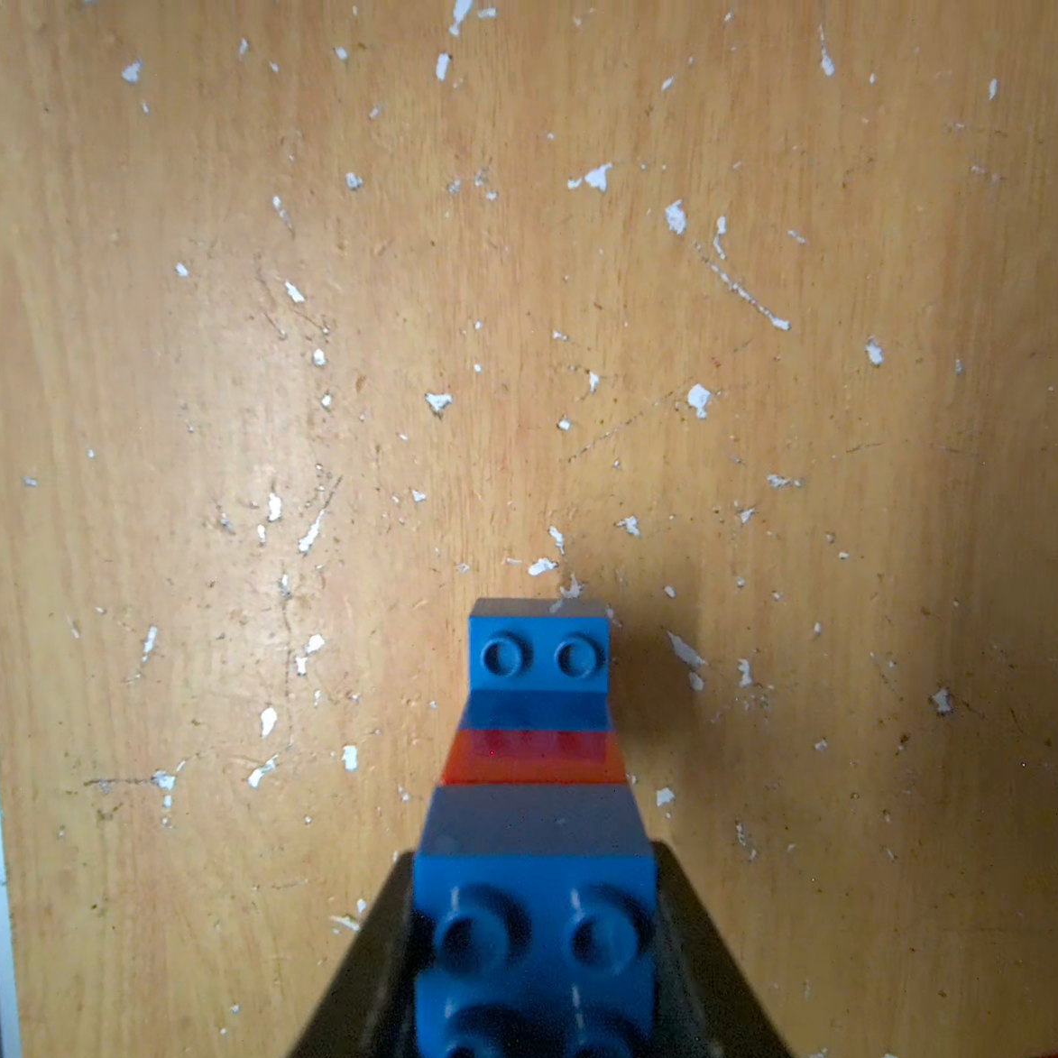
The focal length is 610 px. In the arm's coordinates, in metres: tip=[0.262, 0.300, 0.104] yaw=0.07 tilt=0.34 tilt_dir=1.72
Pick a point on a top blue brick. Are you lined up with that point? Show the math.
Top blue brick: at (536, 644)
Going straight down, the gripper lands at: (518, 882)
Offset right in the image: about 0.003 m
Offset up in the image: about 0.025 m
Image right, in the arm's axes = (cos(yaw), sin(yaw)) = (cos(0.07), sin(0.07)) = (0.998, 0.070)
Image up, in the arm's axes = (-sin(yaw), cos(yaw)) = (-0.070, 0.998)
Move = offset right * image right + offset up * image up = 0.003 * (0.998, 0.070) + 0.025 * (-0.070, 0.998) = (0.001, 0.025) m
Target = tip + move = (0.262, 0.300) + (0.001, 0.025) = (0.263, 0.325) m
Length of the move = sqrt(0.001^2 + 0.025^2) = 0.025 m
Lined up (within 0.02 m)? 0.025 >= 0.02, so no
